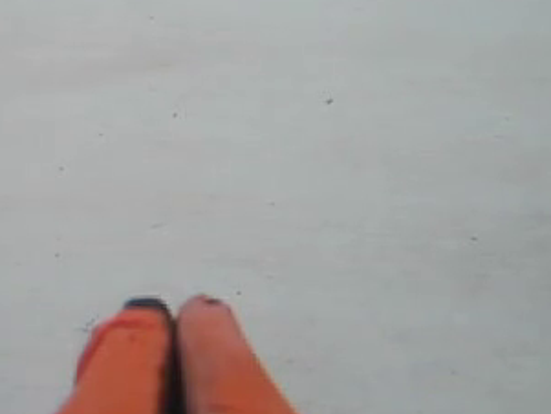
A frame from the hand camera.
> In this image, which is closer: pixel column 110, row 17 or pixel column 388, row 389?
pixel column 388, row 389
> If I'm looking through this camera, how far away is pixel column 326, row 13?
58.5 cm
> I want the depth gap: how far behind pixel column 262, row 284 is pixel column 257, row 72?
13.4 cm
